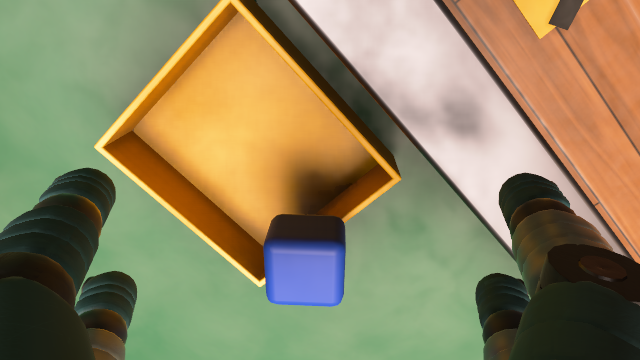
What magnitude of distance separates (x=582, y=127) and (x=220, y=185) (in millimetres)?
991

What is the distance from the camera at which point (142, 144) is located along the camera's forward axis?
182 millimetres

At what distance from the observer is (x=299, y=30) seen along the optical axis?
0.539 ft

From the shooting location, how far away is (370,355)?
0.780 feet

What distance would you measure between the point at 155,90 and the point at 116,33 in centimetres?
3.9

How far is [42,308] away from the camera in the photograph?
0.059m

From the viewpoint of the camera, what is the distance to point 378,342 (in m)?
0.233

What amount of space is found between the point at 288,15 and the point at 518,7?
2.732 feet

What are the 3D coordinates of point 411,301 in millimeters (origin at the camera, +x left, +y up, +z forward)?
(-52, -69, 220)

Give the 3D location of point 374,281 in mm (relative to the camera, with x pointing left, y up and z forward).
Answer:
(-30, -56, 215)

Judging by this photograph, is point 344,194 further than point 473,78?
Yes

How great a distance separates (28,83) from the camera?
0.588 ft

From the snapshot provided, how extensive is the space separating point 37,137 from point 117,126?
6.6cm

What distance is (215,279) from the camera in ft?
0.722

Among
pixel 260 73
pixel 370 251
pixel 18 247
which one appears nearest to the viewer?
pixel 18 247

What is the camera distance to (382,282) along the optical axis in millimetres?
215

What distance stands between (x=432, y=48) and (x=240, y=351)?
20.6 centimetres

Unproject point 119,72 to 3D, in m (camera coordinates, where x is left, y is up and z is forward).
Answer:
(0.091, 0.049, 0.175)

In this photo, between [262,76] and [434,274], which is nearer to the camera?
[262,76]

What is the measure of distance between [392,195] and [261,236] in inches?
2.80

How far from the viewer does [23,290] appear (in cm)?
6.1

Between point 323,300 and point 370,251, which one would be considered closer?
point 323,300

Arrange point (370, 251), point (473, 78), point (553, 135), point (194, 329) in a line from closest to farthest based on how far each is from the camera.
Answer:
1. point (473, 78)
2. point (370, 251)
3. point (194, 329)
4. point (553, 135)
